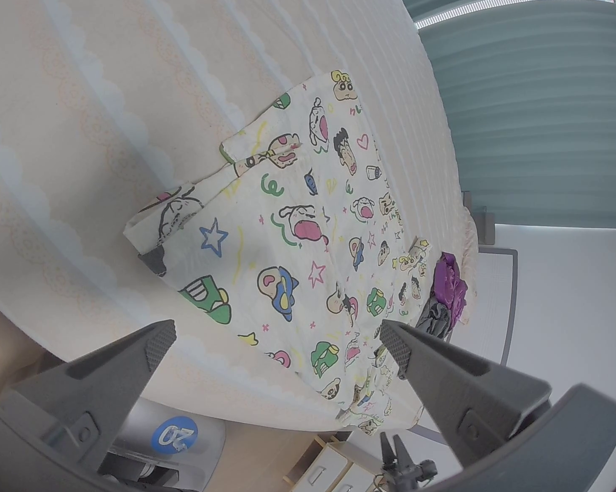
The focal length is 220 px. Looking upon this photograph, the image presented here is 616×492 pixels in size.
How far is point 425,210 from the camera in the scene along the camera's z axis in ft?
1.912

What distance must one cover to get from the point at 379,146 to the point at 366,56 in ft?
0.608

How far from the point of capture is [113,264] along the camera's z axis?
0.336 feet

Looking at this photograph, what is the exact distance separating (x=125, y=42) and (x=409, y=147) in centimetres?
54.9

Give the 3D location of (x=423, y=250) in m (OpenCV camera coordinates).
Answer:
(0.262, 0.014, 0.475)

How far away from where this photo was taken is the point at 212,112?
5.49 inches

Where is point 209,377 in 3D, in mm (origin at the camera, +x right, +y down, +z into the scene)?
(-79, 114, 160)

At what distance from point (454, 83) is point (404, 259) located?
4.633 ft

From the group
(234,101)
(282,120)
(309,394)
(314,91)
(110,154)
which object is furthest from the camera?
(309,394)

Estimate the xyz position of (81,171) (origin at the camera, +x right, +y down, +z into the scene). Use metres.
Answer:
(-0.131, -0.040, 0.081)

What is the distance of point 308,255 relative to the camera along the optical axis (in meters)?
0.209

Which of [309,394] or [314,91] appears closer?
[314,91]

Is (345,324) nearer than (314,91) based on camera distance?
No

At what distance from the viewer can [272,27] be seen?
16.6 centimetres

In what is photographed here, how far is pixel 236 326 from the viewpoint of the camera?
16.4cm

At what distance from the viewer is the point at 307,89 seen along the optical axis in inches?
8.17

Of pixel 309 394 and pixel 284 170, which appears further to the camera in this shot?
pixel 309 394

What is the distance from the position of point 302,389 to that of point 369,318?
0.523 ft

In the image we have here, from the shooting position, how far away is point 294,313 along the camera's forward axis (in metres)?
0.213

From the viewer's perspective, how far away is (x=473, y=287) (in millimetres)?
1322

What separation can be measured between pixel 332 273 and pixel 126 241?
0.189 metres

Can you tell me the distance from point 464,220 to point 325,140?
1582mm

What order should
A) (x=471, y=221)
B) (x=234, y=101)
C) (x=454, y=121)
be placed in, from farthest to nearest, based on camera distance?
(x=471, y=221) → (x=454, y=121) → (x=234, y=101)
